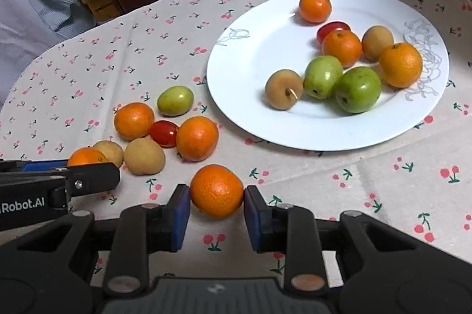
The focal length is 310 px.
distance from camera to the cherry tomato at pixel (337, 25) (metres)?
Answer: 0.25 m or so.
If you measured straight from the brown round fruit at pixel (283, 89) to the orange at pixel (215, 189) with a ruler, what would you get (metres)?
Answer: approx 0.10 m
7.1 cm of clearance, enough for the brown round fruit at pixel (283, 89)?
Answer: Yes.
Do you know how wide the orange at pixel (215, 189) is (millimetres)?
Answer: 26 mm or so.
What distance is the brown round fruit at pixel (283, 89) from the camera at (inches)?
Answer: 8 in from the camera.
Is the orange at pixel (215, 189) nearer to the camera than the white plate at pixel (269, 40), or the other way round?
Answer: The closer one is the orange.
